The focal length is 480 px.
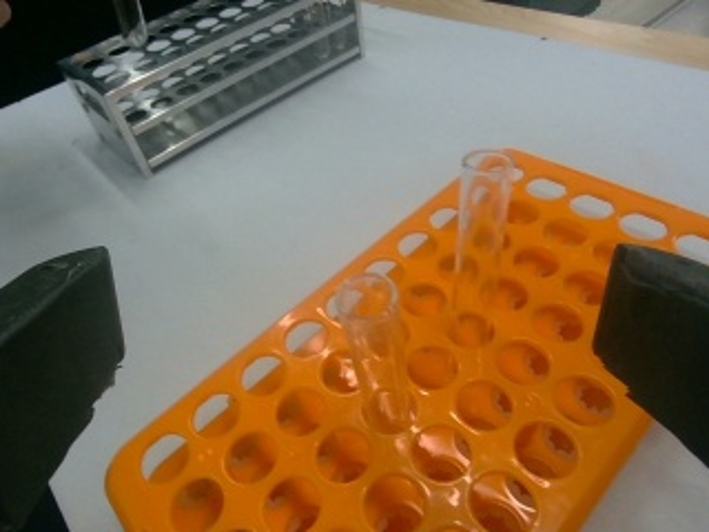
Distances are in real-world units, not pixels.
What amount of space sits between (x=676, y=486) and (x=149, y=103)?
14.89 inches

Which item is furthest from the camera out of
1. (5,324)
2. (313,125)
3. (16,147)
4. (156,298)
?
(16,147)

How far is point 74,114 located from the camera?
1.524 ft

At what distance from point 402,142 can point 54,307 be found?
32.1 centimetres

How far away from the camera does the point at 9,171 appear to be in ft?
1.329

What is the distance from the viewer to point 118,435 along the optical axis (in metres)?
0.225

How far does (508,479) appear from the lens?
149 mm

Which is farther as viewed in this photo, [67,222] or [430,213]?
[67,222]

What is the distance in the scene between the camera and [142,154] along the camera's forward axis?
1.184 feet

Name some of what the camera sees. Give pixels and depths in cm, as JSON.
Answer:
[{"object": "orange rack", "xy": [519, 366], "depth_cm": 17.8}]

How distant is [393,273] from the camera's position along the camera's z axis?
21.4 centimetres

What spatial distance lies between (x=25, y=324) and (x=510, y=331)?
0.160 meters

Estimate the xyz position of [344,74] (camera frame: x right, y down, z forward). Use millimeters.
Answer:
(-10, -178, 447)

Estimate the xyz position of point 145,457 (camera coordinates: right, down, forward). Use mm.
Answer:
(-77, 71, 172)

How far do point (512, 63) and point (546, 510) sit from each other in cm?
38.2

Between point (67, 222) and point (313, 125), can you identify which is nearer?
point (67, 222)

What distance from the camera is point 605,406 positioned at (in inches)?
6.41

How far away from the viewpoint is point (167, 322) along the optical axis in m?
0.270
